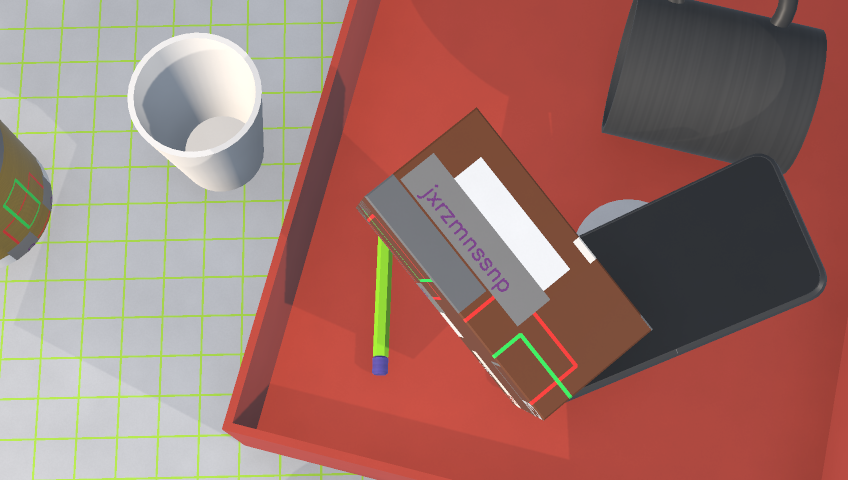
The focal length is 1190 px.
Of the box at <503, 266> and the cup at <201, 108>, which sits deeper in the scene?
the cup

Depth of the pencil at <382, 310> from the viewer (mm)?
636 mm

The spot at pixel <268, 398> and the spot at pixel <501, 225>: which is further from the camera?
the spot at pixel <268, 398>

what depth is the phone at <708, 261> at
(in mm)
585 mm

